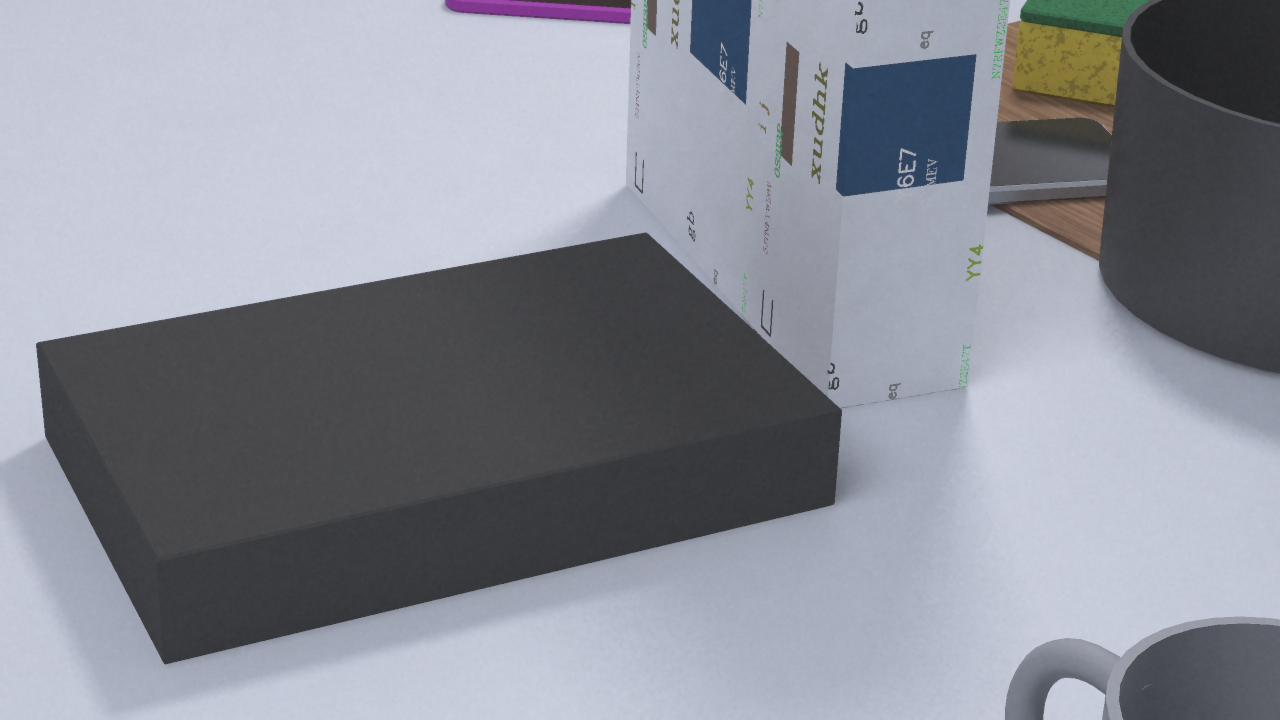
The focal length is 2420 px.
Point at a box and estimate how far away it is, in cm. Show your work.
Pixel: (424, 438)
Edges: (83, 507), (769, 344)
Apparent span = sqrt((769 - 83)^2 + (507 - 344)^2) = 705 px
Physical span: about 23.2 cm
Depth = focal length * physical span / apparent span = 2420 * 23.2 / 705 = 79.6 cm
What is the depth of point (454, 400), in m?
0.778
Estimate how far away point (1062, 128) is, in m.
1.060
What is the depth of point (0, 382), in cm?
85.5
